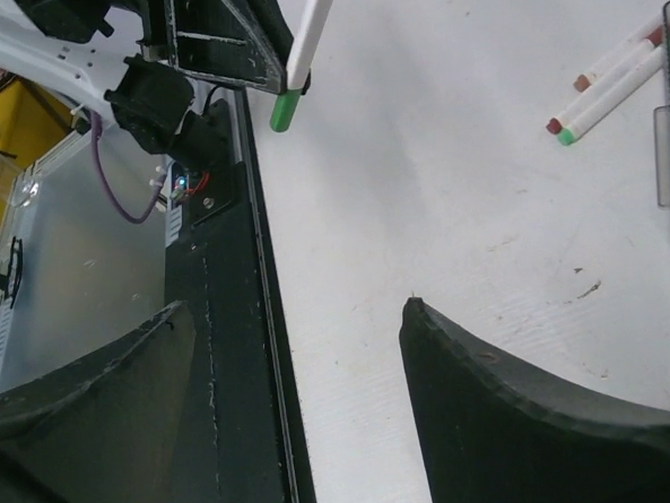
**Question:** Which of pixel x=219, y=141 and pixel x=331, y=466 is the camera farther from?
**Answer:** Pixel x=219, y=141.

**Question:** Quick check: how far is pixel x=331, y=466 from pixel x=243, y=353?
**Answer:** Roughly 139mm.

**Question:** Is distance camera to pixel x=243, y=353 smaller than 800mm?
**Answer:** Yes.

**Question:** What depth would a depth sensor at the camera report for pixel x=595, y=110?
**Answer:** Roughly 378mm.

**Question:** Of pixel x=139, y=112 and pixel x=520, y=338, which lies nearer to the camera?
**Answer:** Pixel x=520, y=338.

